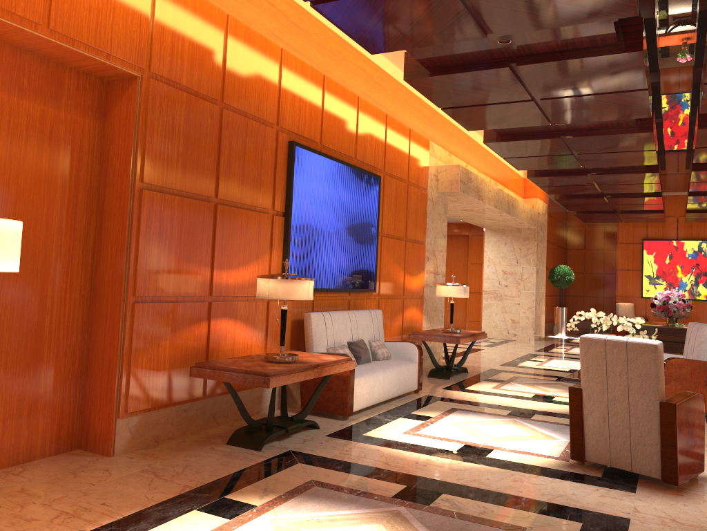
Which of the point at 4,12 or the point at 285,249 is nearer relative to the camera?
the point at 4,12

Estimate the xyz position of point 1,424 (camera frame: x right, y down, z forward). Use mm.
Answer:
(-2188, 1138, 3806)

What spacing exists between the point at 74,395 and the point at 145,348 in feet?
1.86

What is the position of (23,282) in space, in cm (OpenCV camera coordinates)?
(-212, 27, 392)

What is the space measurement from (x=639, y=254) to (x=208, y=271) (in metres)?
16.4

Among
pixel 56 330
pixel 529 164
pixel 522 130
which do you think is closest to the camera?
pixel 56 330

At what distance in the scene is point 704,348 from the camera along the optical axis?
6608 millimetres

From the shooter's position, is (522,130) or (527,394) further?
(522,130)

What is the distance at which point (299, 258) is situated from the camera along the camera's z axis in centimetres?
603

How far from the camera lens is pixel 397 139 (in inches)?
324

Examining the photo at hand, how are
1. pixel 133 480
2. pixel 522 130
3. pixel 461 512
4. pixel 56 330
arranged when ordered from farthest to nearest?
pixel 522 130 → pixel 56 330 → pixel 133 480 → pixel 461 512

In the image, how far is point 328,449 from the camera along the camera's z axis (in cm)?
457

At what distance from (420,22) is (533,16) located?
2.75ft

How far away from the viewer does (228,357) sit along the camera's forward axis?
16.9ft

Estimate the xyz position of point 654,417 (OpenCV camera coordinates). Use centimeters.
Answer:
(199, 116, 403)

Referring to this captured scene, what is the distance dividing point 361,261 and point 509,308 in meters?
8.95

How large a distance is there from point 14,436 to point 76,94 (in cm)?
230

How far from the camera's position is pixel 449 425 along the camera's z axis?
5.53 m

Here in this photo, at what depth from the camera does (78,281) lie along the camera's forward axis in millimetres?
4282

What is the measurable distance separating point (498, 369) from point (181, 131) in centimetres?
658

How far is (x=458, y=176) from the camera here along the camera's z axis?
31.6 ft

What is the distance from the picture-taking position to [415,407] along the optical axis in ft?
20.5

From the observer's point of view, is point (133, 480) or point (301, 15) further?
point (301, 15)
